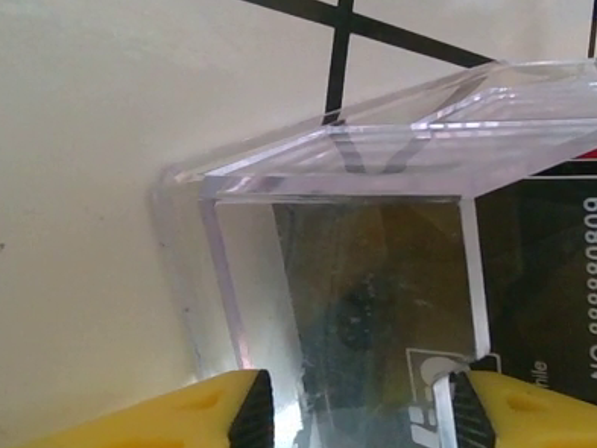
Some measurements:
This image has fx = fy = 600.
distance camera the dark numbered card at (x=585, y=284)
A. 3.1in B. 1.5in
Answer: A
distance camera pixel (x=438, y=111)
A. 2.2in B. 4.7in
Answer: B
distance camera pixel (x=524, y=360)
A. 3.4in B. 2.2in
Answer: A
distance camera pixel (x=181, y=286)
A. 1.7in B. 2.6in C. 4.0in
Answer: C
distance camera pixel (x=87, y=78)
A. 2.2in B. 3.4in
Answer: B
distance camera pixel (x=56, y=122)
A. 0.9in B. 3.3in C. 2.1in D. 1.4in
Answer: B
